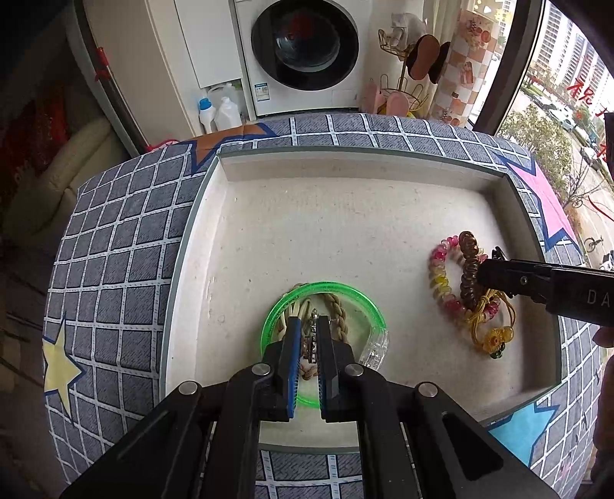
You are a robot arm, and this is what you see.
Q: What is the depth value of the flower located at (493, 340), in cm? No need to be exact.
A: roughly 13 cm
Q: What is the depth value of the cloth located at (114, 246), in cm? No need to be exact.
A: roughly 19 cm
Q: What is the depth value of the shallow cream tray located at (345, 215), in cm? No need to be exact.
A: roughly 19 cm
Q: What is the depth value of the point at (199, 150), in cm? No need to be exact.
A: roughly 23 cm
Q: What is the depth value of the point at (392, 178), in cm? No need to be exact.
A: roughly 20 cm
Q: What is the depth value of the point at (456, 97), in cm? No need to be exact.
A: roughly 60 cm
